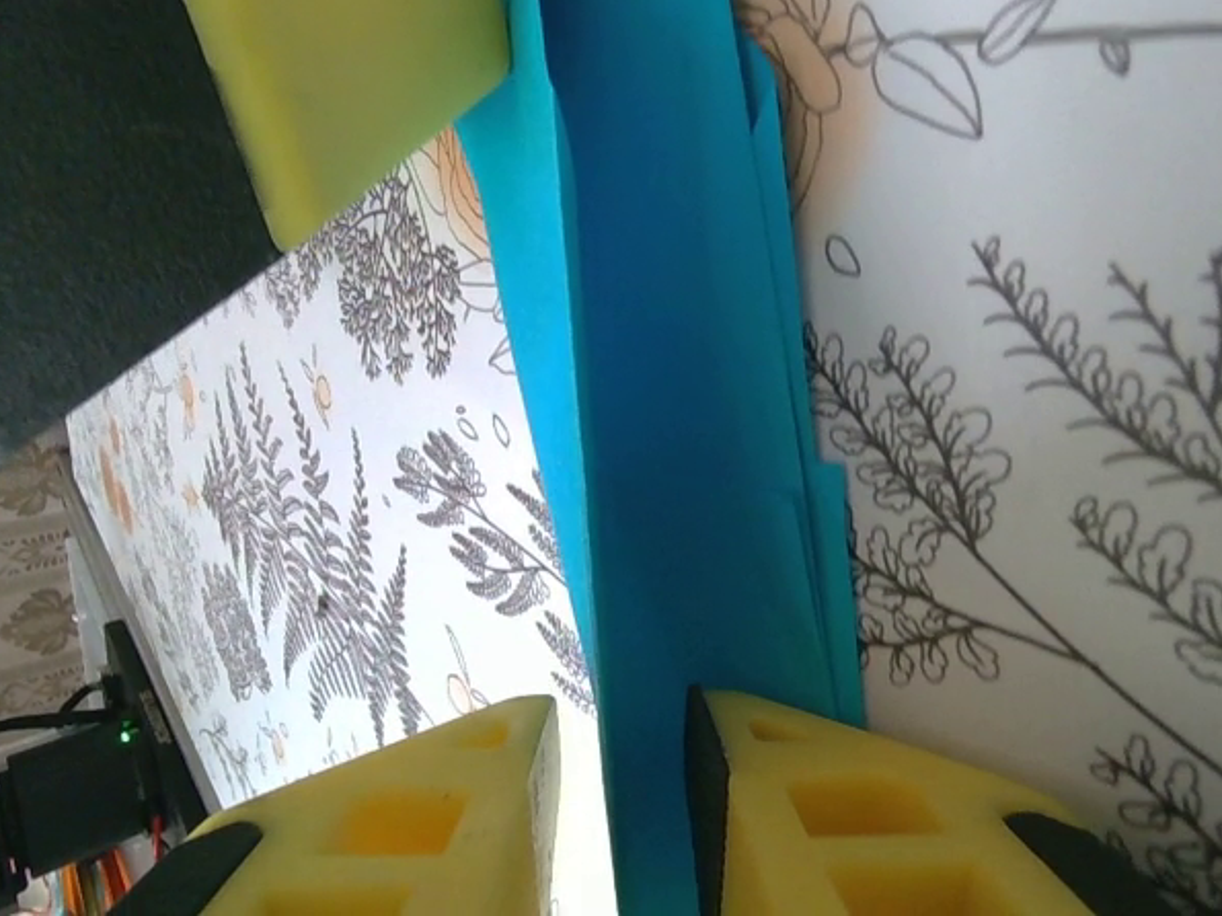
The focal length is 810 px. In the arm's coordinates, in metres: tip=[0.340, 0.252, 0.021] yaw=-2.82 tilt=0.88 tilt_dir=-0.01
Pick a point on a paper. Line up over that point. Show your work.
Paper: pixel (656, 444)
Spot straight below the gripper: (631, 727)
Error right in the picture: about 0.000 m
Error up in the picture: about 0.033 m
Picture right, in the arm's axes = (cos(yaw), sin(yaw)) = (cos(-2.82), sin(-2.82)) = (-0.949, -0.316)
Picture up, in the arm's axes = (-sin(yaw), cos(yaw)) = (0.316, -0.949)
Move = error right * picture right + error up * picture up = 0.000 * (-0.949, -0.316) + 0.033 * (0.316, -0.949) = (0.010, -0.031) m
Goal = tip + move = (0.340, 0.252) + (0.010, -0.031) = (0.350, 0.221) m
Length of the move = sqrt(0.010^2 + (-0.031)^2) = 0.033 m
Already lined up (within 0.02 m)? 0.033 >= 0.02, so no
